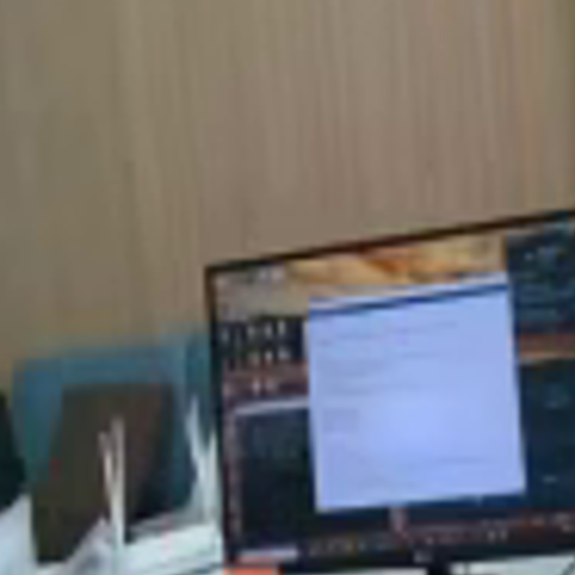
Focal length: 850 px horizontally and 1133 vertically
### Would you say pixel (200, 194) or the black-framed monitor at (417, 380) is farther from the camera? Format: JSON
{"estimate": "pixel (200, 194)"}

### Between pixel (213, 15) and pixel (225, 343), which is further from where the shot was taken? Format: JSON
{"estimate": "pixel (213, 15)"}

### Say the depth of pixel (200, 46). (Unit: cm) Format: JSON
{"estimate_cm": 264}

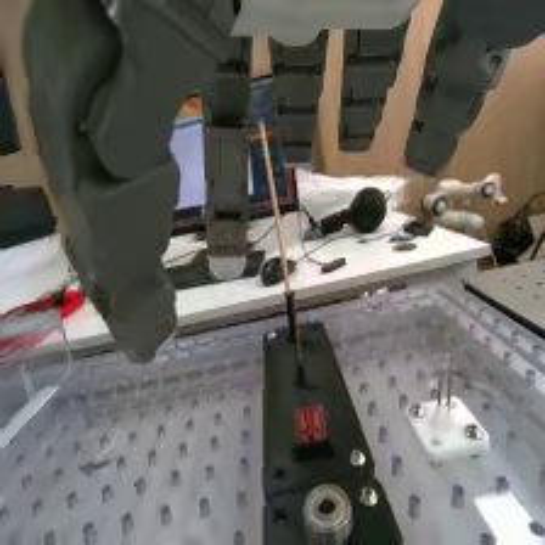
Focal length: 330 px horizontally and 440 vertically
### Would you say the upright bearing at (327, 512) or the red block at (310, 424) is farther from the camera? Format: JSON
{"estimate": "red block"}

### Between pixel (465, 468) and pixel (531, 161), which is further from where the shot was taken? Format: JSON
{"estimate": "pixel (531, 161)"}

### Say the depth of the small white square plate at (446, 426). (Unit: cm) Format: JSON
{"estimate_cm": 21}

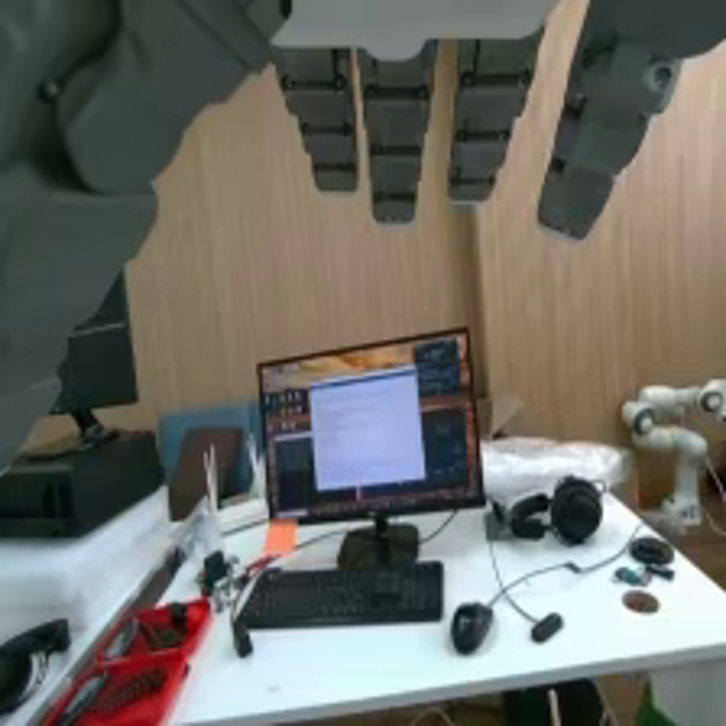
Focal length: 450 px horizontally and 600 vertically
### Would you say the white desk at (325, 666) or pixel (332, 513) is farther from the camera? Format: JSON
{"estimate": "pixel (332, 513)"}

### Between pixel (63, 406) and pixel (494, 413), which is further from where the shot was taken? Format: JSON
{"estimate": "pixel (494, 413)"}

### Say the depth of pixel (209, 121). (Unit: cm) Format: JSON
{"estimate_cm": 255}

